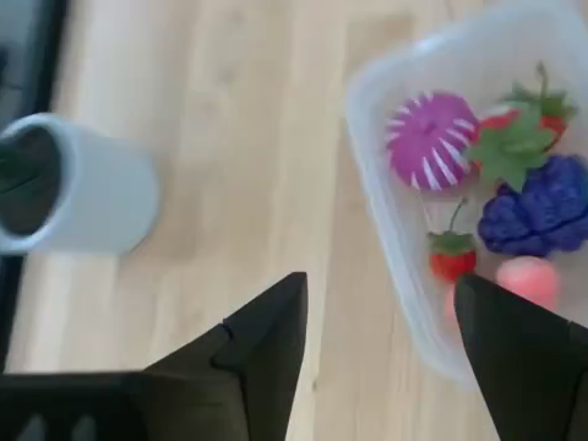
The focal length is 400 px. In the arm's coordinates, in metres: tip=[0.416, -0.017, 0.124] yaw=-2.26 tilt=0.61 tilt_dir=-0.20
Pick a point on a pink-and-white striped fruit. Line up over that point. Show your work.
Pink-and-white striped fruit: pixel (434, 123)
Spot straight below the gripper: (429, 295)
Gap right in the image: about 0.007 m
Gap up in the image: about 0.089 m
Image right, in the arm's axes = (cos(yaw), sin(yaw)) = (cos(-2.26), sin(-2.26)) = (-0.636, -0.772)
Image up, in the arm's axes = (-sin(yaw), cos(yaw)) = (0.772, -0.636)
Move = gap right * image right + gap up * image up = 0.007 * (-0.636, -0.772) + 0.089 * (0.772, -0.636) = (0.064, -0.062) m
New position = tip + move = (0.416, -0.017) + (0.064, -0.062) = (0.480, -0.079) m
Distance to move = sqrt(0.064^2 + (-0.062)^2) = 0.089 m
Lined up to begin with (within 0.02 m)? 0.089 >= 0.02, so no
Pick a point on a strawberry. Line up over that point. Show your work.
Strawberry: pixel (452, 246)
Spot straight below the gripper: (429, 295)
Gap right in the image: about 0.012 m
Gap up in the image: about 0.027 m
Image right, in the arm's axes = (cos(yaw), sin(yaw)) = (cos(-2.26), sin(-2.26)) = (-0.636, -0.772)
Image up, in the arm's axes = (-sin(yaw), cos(yaw)) = (0.772, -0.636)
Move = gap right * image right + gap up * image up = 0.012 * (-0.636, -0.772) + 0.027 * (0.772, -0.636) = (0.013, -0.026) m
New position = tip + move = (0.416, -0.017) + (0.013, -0.026) = (0.429, -0.043) m
Distance to move = sqrt(0.013^2 + (-0.026)^2) = 0.029 m
Lined up to begin with (within 0.02 m)? 0.029 >= 0.02, so no
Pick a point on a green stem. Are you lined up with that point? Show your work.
Green stem: pixel (463, 201)
Spot straight below the gripper: (429, 295)
Gap right in the image: about 0.018 m
Gap up in the image: about 0.056 m
Image right, in the arm's axes = (cos(yaw), sin(yaw)) = (cos(-2.26), sin(-2.26)) = (-0.636, -0.772)
Image up, in the arm's axes = (-sin(yaw), cos(yaw)) = (0.772, -0.636)
Move = gap right * image right + gap up * image up = 0.018 * (-0.636, -0.772) + 0.056 * (0.772, -0.636) = (0.032, -0.050) m
New position = tip + move = (0.416, -0.017) + (0.032, -0.050) = (0.448, -0.067) m
Distance to move = sqrt(0.032^2 + (-0.050)^2) = 0.059 m
Lined up (within 0.02 m)? 0.059 >= 0.02, so no
